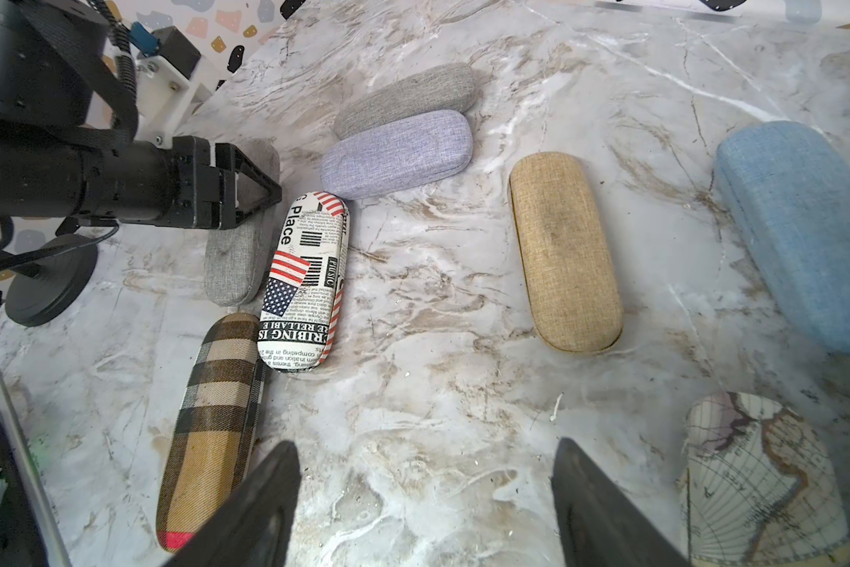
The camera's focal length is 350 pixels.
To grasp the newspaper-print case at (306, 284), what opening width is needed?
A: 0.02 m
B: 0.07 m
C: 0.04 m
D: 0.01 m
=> B
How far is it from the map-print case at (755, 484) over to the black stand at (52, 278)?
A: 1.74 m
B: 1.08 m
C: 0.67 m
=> C
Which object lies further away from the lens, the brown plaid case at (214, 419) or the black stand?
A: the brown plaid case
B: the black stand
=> B
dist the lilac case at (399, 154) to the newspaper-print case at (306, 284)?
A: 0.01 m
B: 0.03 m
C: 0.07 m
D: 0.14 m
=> D
